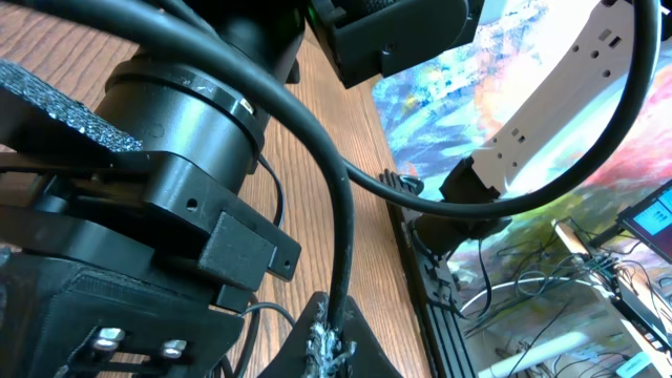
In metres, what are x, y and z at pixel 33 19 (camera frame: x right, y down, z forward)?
(-0.299, -0.167, 0.332)

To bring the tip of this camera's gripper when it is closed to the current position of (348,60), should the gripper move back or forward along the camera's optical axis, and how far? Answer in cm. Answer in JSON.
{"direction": "forward", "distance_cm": 4.3}

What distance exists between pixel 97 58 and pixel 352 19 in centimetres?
35.0

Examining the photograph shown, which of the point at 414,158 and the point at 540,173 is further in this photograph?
the point at 414,158

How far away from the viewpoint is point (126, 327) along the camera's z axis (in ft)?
0.281

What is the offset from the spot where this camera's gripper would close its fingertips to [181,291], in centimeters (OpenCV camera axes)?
(-4.4, -0.5, 0.2)

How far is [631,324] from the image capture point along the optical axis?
104.1cm

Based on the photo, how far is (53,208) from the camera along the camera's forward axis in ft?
0.284

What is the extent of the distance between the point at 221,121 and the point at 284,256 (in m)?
0.051

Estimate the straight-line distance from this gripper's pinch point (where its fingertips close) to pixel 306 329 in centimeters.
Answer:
2.5

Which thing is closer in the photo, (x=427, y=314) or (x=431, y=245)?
(x=427, y=314)

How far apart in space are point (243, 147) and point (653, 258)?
6.153 ft

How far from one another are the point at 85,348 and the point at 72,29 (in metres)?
0.408

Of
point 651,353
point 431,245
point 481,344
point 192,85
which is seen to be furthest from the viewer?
point 481,344

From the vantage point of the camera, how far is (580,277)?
1.162 metres

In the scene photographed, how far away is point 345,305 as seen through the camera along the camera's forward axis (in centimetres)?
8.3

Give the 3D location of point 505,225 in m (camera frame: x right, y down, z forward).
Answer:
(0.198, 0.042, 0.399)

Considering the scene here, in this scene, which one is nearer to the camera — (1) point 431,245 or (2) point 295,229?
(2) point 295,229

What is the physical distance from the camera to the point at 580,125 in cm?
30.5

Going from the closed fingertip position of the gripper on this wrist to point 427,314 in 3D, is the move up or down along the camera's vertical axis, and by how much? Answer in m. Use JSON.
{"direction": "down", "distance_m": 0.112}

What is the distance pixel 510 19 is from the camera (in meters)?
0.839

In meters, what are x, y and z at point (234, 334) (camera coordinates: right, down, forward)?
(-0.036, 0.051, 0.119)

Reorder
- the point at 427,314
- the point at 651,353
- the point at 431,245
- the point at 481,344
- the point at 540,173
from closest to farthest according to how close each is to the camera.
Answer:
the point at 540,173 < the point at 427,314 < the point at 431,245 < the point at 651,353 < the point at 481,344

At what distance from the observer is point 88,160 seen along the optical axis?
8.8cm

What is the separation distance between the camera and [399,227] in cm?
49.6

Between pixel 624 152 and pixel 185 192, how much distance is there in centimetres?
153.7

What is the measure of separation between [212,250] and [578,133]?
34.8 cm
